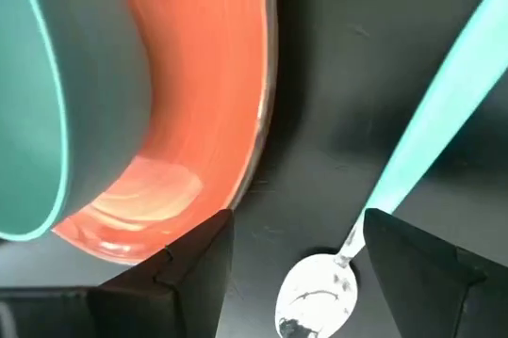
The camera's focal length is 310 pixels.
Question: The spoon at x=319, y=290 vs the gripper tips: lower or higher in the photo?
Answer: lower

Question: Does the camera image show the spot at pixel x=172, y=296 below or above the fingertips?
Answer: below

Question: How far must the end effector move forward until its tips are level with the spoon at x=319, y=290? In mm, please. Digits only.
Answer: 45

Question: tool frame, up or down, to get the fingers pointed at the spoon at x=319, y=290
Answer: down

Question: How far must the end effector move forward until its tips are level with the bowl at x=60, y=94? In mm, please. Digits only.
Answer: 10

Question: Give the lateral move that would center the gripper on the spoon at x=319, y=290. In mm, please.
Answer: right: 16

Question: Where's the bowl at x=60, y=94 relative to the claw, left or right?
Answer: left

